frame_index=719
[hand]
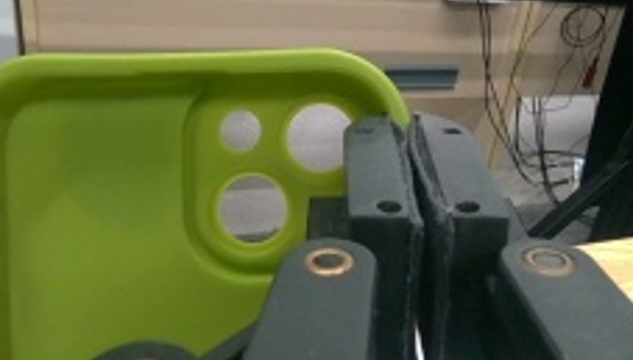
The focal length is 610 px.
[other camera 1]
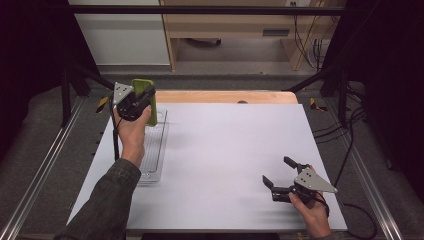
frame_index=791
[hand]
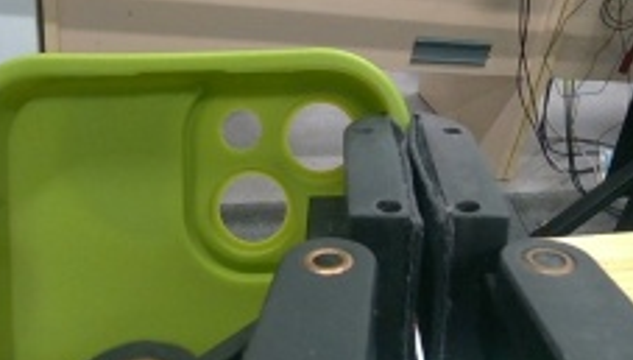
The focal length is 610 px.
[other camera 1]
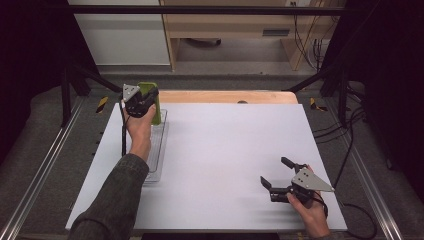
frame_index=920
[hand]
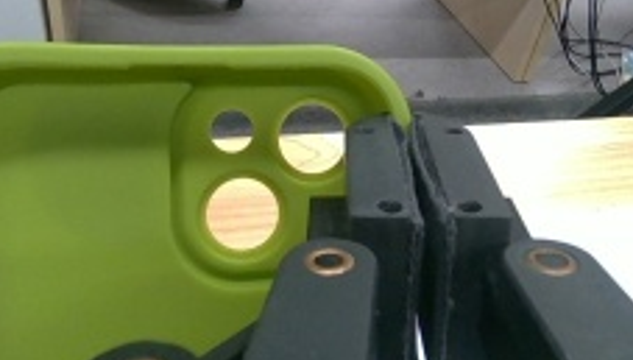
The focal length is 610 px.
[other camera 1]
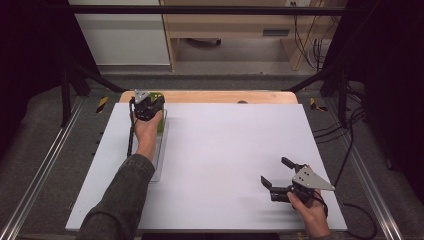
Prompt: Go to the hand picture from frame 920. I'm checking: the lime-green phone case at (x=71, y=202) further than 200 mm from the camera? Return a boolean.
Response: false

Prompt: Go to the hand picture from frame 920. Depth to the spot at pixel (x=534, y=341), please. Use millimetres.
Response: 64

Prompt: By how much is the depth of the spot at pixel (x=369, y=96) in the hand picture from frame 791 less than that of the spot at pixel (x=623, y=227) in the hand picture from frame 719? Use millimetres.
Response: 1401

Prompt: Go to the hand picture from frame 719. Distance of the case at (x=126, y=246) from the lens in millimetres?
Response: 129

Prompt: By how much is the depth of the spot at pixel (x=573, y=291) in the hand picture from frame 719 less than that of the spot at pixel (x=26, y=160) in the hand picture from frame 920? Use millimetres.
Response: 51

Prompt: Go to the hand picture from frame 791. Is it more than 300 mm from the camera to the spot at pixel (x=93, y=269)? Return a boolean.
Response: false

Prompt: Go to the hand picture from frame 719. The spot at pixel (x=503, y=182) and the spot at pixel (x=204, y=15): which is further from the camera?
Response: spot at pixel (x=503, y=182)

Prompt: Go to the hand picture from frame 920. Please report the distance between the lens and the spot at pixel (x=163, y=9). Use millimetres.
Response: 1716

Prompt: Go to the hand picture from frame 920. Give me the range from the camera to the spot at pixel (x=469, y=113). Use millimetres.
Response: 1524

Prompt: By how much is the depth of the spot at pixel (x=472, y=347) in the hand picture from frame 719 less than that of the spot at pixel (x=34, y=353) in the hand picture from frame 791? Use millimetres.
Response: 44

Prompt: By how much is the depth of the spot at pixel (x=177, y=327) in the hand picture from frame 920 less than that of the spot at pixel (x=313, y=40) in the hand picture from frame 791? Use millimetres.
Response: 1251

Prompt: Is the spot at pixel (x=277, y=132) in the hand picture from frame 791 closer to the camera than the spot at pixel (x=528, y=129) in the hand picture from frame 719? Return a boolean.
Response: true

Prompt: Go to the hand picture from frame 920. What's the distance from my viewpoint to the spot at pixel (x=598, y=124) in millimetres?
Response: 396

